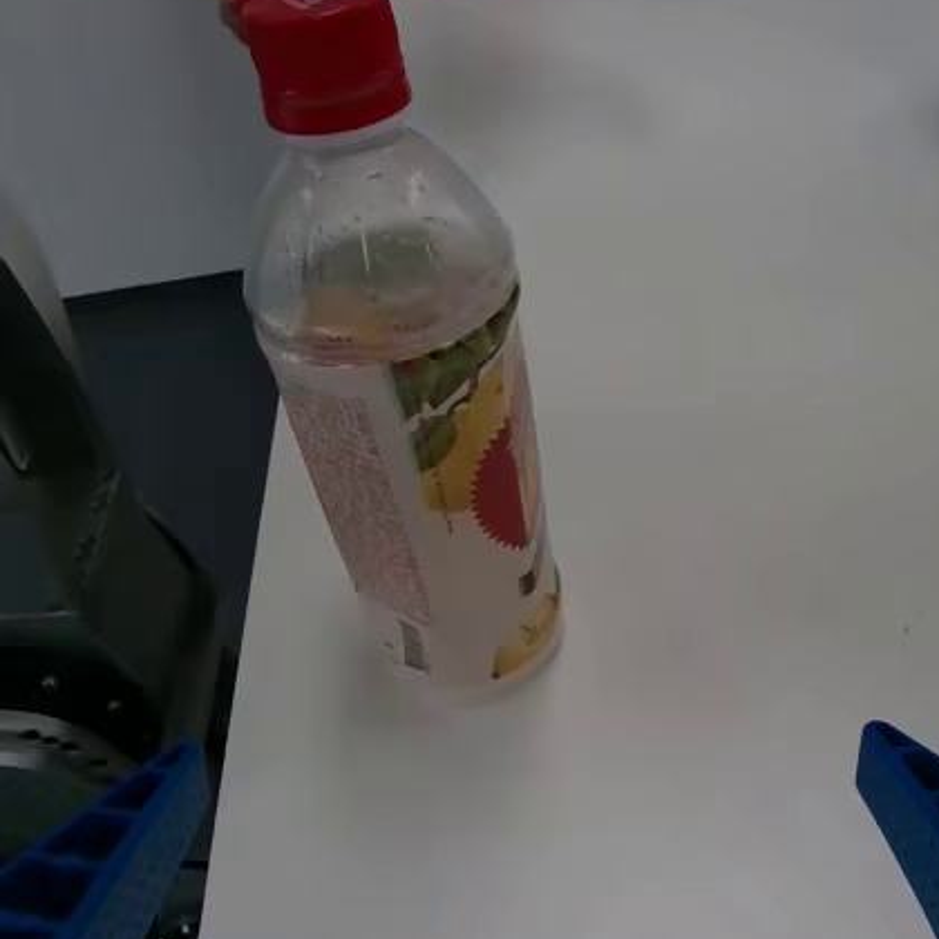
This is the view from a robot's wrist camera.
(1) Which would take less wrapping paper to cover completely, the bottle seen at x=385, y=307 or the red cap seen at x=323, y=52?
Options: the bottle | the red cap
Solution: the red cap
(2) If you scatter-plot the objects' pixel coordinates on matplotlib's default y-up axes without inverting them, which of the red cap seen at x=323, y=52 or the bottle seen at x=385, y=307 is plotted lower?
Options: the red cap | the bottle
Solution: the red cap
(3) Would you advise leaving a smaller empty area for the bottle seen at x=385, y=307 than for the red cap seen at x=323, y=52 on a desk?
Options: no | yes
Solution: no
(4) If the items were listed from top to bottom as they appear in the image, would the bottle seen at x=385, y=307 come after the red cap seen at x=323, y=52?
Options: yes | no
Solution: yes
